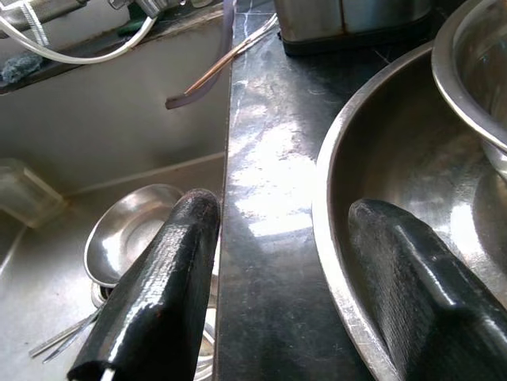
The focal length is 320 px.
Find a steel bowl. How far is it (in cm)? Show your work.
Position in the image: (129, 225)
Edges: (89, 275), (161, 184)
Apparent size = sqrt((161 - 89)^2 + (275 - 184)^2) = 116 px
True size ≈ 17.4 cm
Depth = focal length * true size / apparent size = 320 * 17.4 / 116 = 48.0 cm
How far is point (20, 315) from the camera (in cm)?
48.2
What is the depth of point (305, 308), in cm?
12.4
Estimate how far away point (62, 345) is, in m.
0.42
